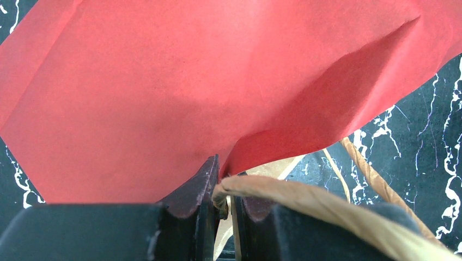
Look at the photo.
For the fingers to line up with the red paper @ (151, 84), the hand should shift 7.2 cm to the left.
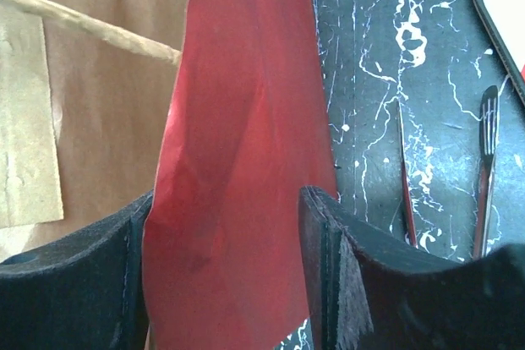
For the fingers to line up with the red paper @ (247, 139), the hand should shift 0.6 cm to the right.
